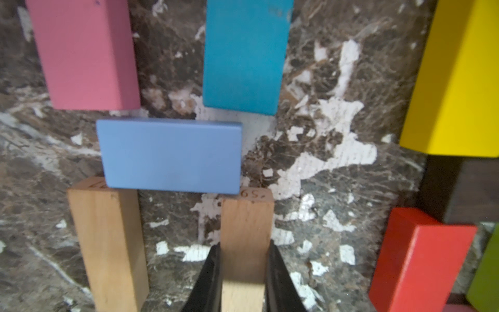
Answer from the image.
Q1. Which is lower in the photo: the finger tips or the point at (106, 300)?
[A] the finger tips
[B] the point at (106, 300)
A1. B

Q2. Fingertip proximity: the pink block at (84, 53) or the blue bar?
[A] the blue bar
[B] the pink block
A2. A

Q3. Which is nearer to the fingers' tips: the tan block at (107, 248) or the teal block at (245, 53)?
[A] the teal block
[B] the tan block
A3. B

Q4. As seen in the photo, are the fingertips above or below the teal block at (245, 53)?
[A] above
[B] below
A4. B

